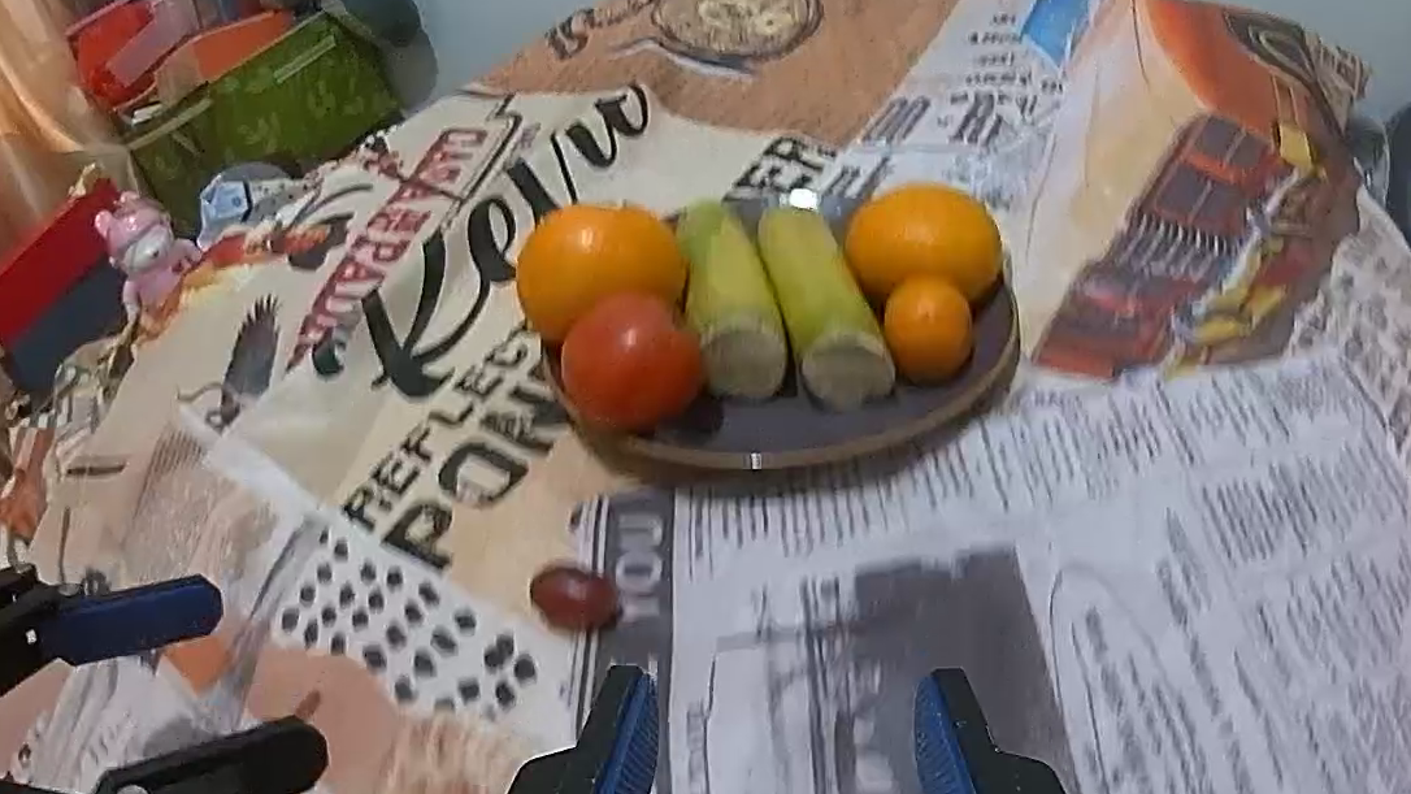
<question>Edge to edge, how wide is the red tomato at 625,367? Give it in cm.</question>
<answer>4.7 centimeters</answer>
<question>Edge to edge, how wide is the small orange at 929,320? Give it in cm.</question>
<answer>3.3 centimeters</answer>
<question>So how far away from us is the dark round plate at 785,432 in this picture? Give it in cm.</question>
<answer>28.9 centimeters</answer>
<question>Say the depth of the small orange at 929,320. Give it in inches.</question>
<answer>11.1 inches</answer>
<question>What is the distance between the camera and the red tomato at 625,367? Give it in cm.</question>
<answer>26.0 centimeters</answer>
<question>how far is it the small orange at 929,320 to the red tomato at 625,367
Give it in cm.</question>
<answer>10.9 centimeters</answer>
